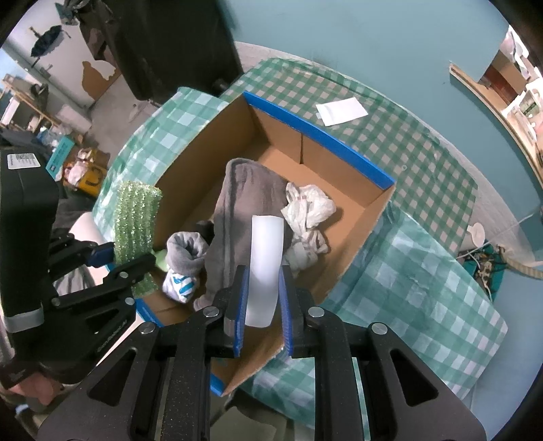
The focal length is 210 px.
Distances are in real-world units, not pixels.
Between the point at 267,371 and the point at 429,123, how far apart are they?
94.2 cm

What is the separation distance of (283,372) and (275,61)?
1101 mm

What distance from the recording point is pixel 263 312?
0.393 ft

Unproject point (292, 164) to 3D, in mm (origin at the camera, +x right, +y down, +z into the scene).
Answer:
(47, -88, 323)

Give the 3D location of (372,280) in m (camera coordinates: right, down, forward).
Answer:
(0.161, 0.089, 0.268)

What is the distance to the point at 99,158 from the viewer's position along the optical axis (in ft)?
4.023

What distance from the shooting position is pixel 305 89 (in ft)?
2.463

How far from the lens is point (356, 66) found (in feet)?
1.944

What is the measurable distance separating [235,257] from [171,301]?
0.136m

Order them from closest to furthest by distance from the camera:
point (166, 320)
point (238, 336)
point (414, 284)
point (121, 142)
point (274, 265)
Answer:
point (238, 336)
point (274, 265)
point (166, 320)
point (414, 284)
point (121, 142)

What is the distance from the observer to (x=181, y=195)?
28.3 cm

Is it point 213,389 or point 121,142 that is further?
point 121,142

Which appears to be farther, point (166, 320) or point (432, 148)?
point (432, 148)

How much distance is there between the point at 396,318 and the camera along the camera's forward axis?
247 millimetres

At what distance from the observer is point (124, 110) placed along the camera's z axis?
144.5 centimetres

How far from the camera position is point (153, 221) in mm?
163

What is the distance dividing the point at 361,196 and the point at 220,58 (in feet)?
3.554
